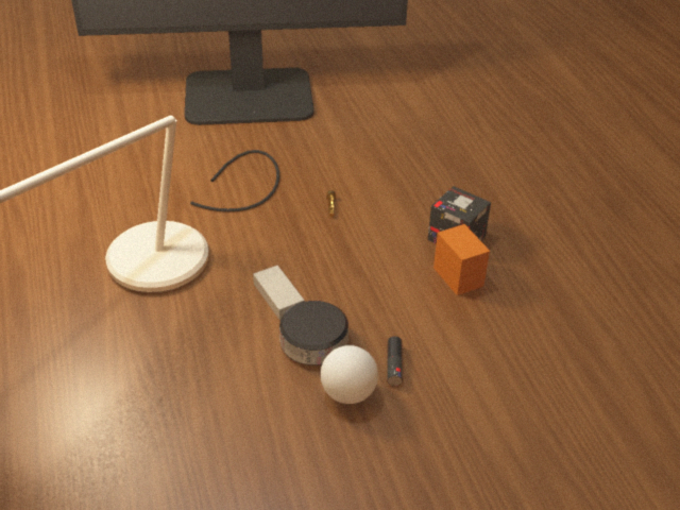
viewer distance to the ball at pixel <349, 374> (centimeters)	98.1
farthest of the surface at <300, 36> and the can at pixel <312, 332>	surface at <300, 36>
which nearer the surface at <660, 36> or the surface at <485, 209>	surface at <485, 209>
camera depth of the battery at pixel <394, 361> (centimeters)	105.1
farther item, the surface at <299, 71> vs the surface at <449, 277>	surface at <299, 71>
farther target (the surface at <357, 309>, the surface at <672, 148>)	surface at <672, 148>
